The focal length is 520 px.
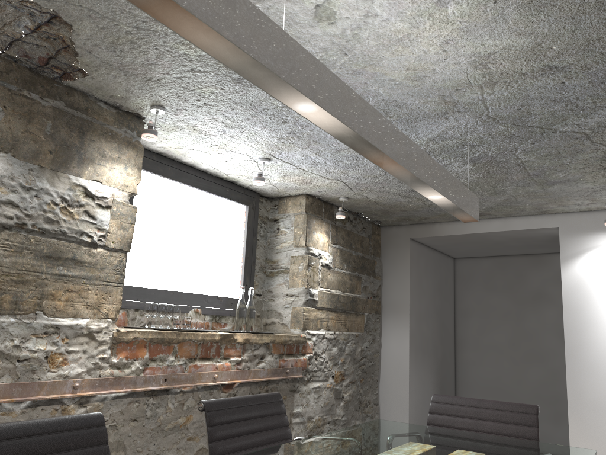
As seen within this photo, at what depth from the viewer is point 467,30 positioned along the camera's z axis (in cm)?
182

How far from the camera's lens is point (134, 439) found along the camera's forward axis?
101 inches

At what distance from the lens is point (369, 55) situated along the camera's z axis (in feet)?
6.62

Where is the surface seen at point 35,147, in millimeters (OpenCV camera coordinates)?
(-1144, -343, 2243)

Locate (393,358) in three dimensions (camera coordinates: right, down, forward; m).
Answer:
(0.84, 1.22, 4.87)

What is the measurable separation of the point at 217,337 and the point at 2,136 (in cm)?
156

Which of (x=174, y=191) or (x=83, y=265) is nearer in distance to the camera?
(x=83, y=265)

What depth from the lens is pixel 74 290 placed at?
2.35m

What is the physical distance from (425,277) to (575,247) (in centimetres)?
147

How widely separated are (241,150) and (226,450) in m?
1.80

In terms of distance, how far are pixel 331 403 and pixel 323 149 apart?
2.10m

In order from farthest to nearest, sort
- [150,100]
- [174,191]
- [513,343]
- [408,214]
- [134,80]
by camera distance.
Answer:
1. [513,343]
2. [408,214]
3. [174,191]
4. [150,100]
5. [134,80]

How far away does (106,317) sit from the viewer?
248 centimetres

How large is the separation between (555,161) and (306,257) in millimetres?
1830

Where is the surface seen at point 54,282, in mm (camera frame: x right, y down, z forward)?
(-1076, 240, 2274)

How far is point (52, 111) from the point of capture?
232cm

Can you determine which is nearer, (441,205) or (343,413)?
(441,205)

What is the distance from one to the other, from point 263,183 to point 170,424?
57.8 inches

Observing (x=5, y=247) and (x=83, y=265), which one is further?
(x=83, y=265)

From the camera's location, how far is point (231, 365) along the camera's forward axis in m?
3.17

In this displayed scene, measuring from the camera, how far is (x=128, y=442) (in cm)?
253

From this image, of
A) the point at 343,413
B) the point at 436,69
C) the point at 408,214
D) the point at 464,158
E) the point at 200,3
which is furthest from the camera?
the point at 408,214

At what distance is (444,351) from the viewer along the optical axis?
5.61 m
